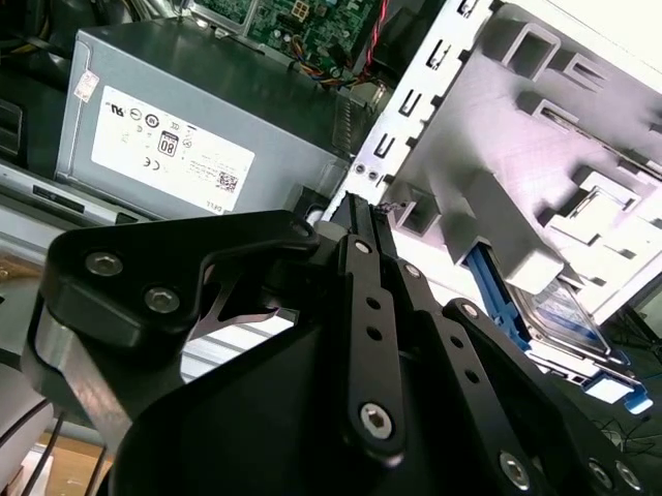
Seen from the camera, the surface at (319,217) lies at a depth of 8.3in.
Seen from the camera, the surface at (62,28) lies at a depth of 12.3in.
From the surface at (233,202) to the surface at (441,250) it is 10.2in.
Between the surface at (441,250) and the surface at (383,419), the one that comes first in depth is the surface at (383,419).
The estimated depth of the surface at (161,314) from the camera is 2.8in.
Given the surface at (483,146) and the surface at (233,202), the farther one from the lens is the surface at (483,146).
